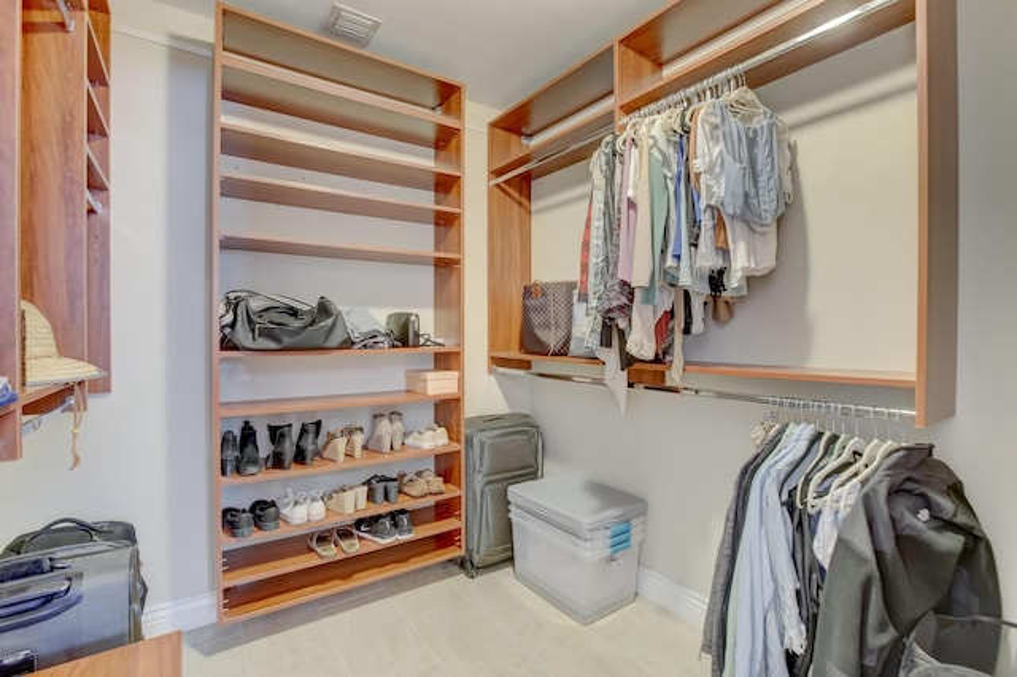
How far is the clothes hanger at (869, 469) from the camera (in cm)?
124.0
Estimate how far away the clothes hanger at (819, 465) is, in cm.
132.3
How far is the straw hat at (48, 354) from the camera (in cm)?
90.5
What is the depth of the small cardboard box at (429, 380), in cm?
233.1
